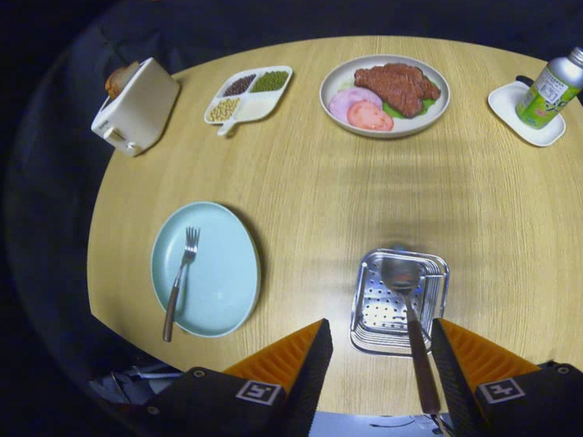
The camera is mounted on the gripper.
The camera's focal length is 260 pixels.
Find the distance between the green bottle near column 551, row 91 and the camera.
0.159 m.
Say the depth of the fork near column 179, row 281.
Around 0.358 m.
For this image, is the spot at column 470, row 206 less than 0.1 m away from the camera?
No.
